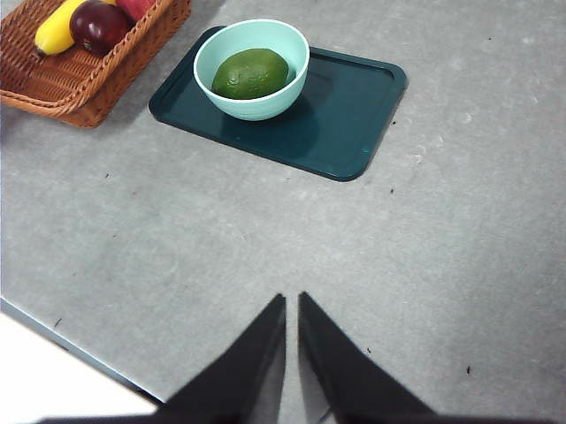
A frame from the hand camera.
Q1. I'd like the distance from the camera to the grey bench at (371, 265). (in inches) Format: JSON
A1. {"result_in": 13.8}

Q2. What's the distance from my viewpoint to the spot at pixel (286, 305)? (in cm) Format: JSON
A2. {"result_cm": 34.3}

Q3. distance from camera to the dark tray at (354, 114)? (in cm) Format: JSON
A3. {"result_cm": 43.3}

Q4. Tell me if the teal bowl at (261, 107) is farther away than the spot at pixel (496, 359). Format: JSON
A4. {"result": true}

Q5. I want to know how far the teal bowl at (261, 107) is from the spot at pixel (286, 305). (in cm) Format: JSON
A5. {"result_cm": 19.2}

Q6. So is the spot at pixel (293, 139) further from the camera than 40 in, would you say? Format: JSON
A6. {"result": false}

